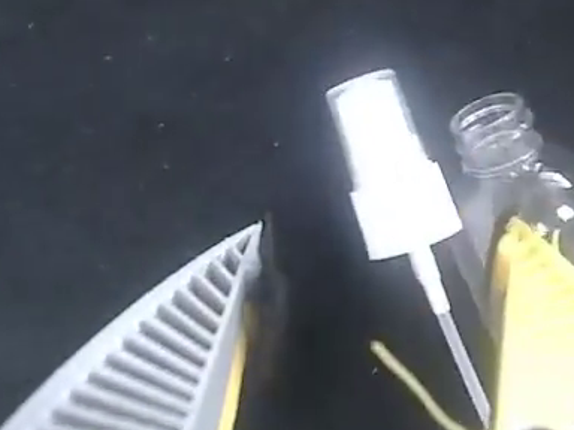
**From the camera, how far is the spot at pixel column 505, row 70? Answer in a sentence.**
Looking through the camera, the spot at pixel column 505, row 70 is about 0.178 m away.

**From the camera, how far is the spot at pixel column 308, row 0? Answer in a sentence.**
Looking through the camera, the spot at pixel column 308, row 0 is about 0.160 m away.

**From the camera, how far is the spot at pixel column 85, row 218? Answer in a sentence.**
Looking through the camera, the spot at pixel column 85, row 218 is about 0.161 m away.

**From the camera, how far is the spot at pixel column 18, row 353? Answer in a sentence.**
Looking through the camera, the spot at pixel column 18, row 353 is about 0.166 m away.

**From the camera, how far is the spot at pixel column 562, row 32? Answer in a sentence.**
Looking through the camera, the spot at pixel column 562, row 32 is about 0.179 m away.

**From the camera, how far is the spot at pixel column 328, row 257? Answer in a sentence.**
Looking through the camera, the spot at pixel column 328, row 257 is about 0.180 m away.

